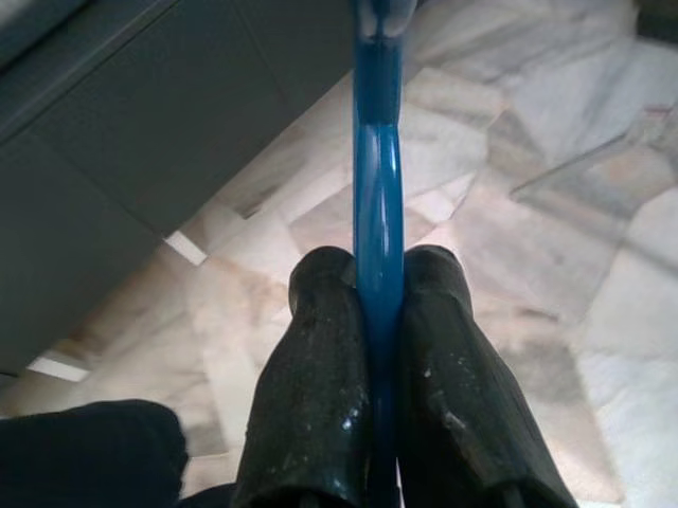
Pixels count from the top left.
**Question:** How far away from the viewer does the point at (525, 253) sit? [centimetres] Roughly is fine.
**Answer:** Approximately 82 centimetres

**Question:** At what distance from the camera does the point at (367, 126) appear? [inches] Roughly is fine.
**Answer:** Approximately 3 inches

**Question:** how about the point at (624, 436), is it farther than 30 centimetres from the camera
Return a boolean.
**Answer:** True

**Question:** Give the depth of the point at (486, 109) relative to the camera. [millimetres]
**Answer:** Approximately 1005 millimetres

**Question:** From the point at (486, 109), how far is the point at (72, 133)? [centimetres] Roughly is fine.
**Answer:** Approximately 86 centimetres

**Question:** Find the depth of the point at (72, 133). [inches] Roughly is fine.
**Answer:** Approximately 25 inches

